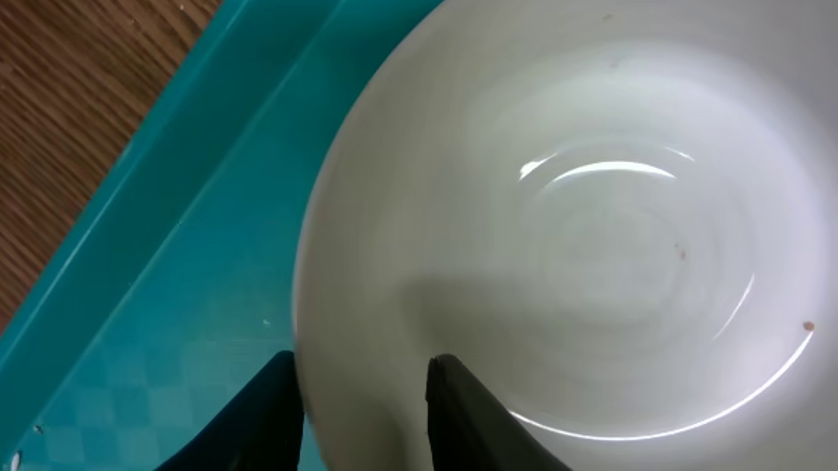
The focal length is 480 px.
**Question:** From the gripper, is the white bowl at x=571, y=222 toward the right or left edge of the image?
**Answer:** right

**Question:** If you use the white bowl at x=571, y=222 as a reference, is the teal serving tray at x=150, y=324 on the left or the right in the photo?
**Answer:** left

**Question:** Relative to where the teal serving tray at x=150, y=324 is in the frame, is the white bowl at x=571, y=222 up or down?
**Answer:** up

